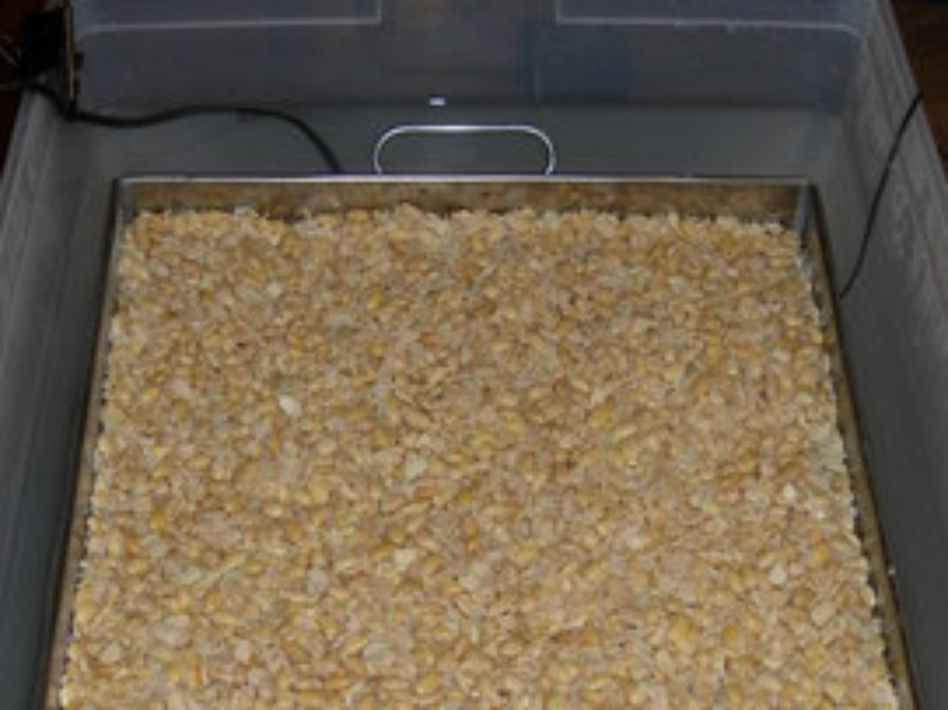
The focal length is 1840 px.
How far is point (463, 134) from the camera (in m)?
0.93
